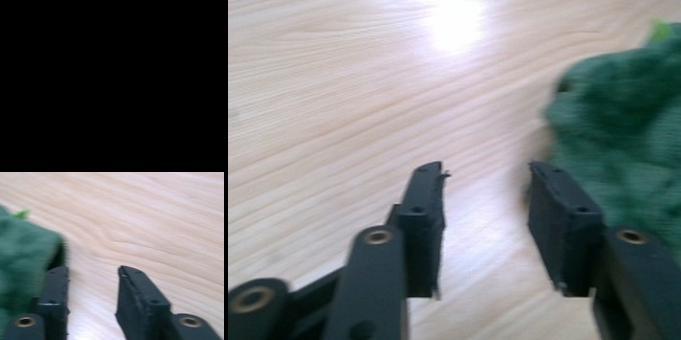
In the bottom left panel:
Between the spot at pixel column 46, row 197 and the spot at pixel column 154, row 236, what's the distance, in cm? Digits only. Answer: 14.1
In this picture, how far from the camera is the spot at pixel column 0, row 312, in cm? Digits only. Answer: 15.5
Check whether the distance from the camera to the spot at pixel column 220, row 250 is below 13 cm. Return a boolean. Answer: false
